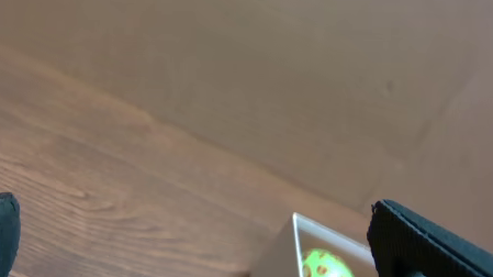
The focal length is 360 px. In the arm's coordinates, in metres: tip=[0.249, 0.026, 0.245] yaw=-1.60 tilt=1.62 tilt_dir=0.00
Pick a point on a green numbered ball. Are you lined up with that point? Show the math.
Green numbered ball: at (320, 262)
Going straight down, the gripper lands: below the image
Gap right in the image ≈ 0.202 m
Gap up in the image ≈ 0.174 m
Image right, in the arm's axes = (cos(yaw), sin(yaw)) = (cos(-1.60), sin(-1.60)) = (-0.029, -1.000)
Image up, in the arm's axes = (-sin(yaw), cos(yaw)) = (1.000, -0.029)
Move = gap right · image right + gap up · image up = 0.202 · (-0.029, -1.000) + 0.174 · (1.000, -0.029) = (0.168, -0.207) m
Goal = tip + move = (0.249, 0.026) + (0.168, -0.207) = (0.417, -0.181) m
Length of the move = √(0.168² + (-0.207)²) = 0.267 m
Lined up (within 0.02 m)? 0.267 ≥ 0.02, so no
